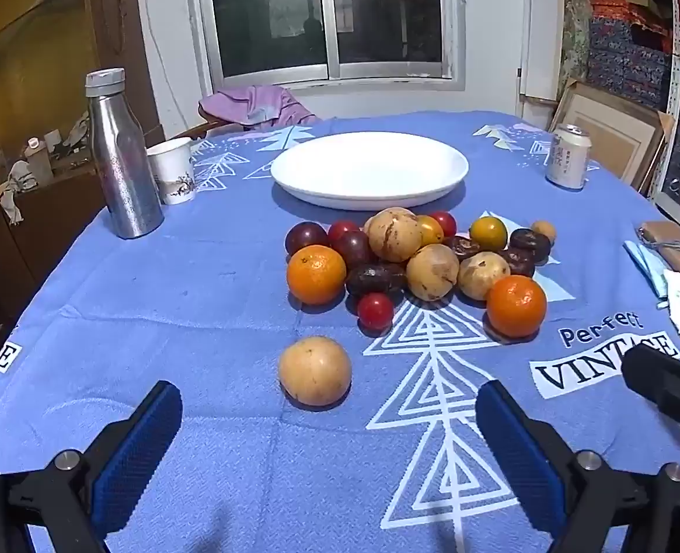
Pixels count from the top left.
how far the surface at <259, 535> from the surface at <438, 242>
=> 0.268 m or so.
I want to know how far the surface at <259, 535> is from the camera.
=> The depth is 0.148 m.
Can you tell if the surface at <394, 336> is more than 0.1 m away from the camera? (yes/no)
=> yes
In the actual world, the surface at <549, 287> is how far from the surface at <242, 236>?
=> ~0.321 m
